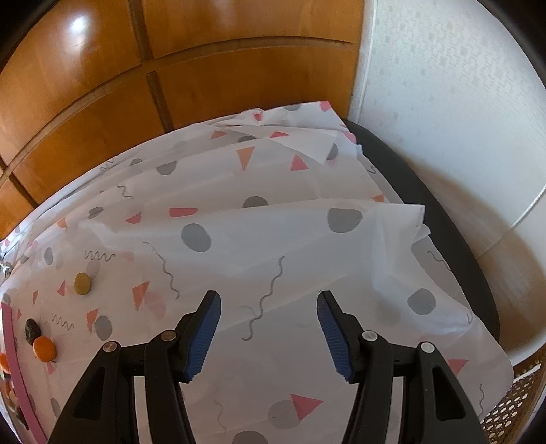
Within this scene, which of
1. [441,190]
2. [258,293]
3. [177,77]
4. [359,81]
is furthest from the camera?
[359,81]

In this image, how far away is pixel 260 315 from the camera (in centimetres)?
17.5

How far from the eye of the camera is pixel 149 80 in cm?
21.5

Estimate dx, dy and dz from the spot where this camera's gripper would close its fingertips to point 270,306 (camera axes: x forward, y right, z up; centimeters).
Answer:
(4.9, 0.1, -2.4)

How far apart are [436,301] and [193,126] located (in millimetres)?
408

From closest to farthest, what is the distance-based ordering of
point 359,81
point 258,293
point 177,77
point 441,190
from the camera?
point 258,293 → point 177,77 → point 441,190 → point 359,81

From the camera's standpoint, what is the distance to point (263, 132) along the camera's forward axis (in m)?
0.272

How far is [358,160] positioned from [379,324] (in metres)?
0.233

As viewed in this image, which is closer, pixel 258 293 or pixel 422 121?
pixel 258 293

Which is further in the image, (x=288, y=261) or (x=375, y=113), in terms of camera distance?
(x=375, y=113)

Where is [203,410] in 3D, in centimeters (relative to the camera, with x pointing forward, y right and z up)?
(13.0, -5.6, -14.9)

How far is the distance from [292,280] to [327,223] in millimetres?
61

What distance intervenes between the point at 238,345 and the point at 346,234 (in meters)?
0.132

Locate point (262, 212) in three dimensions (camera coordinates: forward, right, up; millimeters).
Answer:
(176, -5, 21)

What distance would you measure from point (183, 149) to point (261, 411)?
0.357 meters

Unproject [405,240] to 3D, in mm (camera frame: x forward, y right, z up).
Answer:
(178, 137, -2)

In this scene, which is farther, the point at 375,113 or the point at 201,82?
the point at 375,113

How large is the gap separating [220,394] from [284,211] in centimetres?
16.8

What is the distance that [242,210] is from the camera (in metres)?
0.182

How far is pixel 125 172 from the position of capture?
0.907ft

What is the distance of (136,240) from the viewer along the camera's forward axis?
202mm

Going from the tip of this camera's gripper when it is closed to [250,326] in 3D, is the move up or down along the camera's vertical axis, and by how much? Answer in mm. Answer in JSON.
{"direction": "down", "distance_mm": 40}

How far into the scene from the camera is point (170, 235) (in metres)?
0.192

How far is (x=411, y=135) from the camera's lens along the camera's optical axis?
276 mm

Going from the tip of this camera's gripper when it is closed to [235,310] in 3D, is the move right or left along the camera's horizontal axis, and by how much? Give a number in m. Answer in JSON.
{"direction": "left", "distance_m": 0.030}

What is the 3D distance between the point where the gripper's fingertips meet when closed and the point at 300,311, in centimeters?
6.0

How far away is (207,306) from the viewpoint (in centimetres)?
9.8
